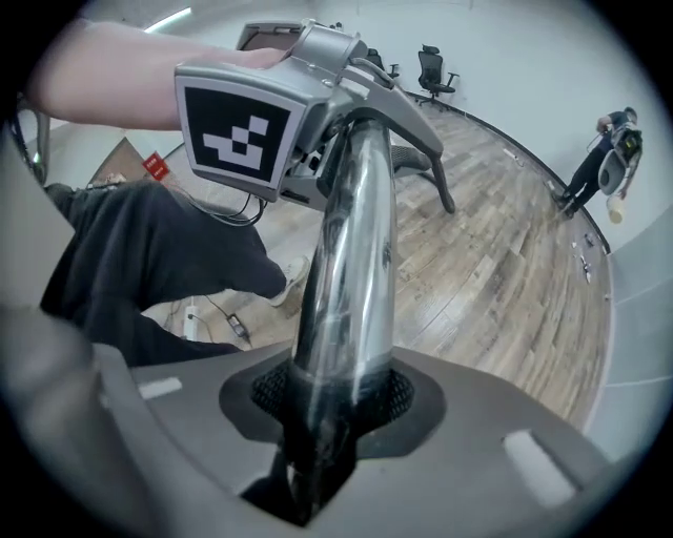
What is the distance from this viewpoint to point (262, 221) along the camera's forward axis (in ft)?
3.102

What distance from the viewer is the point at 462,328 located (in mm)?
583

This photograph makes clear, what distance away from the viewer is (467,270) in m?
0.691

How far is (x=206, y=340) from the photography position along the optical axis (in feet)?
2.110

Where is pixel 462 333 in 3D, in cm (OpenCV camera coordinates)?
(56.7, 31.2, 57.3)

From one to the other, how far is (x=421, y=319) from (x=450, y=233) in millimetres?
531

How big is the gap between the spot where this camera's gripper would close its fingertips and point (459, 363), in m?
0.779

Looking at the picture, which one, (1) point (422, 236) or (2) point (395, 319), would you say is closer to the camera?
(2) point (395, 319)

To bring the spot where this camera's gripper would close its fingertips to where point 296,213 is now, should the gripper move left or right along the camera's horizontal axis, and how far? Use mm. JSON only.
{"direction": "left", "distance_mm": 238}

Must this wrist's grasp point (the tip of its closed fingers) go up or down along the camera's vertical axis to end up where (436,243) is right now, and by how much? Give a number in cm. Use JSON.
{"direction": "up", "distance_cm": 16.6}

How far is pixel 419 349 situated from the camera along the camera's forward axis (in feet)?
1.890

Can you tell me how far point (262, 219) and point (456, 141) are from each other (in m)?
2.173

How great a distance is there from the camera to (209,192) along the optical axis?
1.204m

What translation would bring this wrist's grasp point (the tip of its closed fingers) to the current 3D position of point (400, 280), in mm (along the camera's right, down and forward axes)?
(307, 21, 608)

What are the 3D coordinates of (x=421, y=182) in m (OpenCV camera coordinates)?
(0.606, -0.583, 0.983)

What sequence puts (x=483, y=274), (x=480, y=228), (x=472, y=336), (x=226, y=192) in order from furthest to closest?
1. (x=226, y=192)
2. (x=480, y=228)
3. (x=483, y=274)
4. (x=472, y=336)

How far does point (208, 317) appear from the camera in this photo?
699 mm

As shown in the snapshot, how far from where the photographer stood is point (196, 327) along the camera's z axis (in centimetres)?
67.8

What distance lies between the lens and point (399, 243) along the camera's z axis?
79.4 centimetres

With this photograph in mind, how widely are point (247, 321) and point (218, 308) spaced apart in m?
0.208

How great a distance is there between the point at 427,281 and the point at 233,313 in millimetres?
956

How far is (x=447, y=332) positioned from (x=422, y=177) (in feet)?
3.429

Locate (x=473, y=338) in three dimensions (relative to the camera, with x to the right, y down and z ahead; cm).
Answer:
(62.9, 34.1, 55.4)

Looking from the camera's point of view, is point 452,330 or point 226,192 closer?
point 452,330

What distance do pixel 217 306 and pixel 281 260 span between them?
0.435 m

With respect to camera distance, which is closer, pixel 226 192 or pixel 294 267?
pixel 294 267

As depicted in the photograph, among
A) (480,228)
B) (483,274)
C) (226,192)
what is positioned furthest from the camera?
(226,192)
